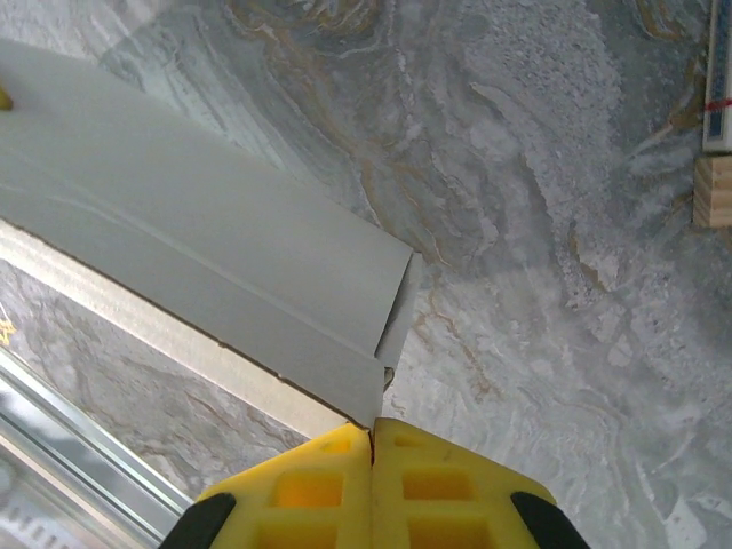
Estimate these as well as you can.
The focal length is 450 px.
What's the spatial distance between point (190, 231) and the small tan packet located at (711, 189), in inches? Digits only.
8.1
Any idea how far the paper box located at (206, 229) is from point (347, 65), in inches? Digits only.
4.9
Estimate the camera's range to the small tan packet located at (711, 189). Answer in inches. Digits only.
7.4
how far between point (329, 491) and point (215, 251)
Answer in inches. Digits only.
2.9
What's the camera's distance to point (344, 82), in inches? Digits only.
8.4
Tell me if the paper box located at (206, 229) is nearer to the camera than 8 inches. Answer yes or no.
yes
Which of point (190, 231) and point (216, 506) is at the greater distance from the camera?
point (190, 231)
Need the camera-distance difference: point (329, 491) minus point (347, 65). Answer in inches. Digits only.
-5.5
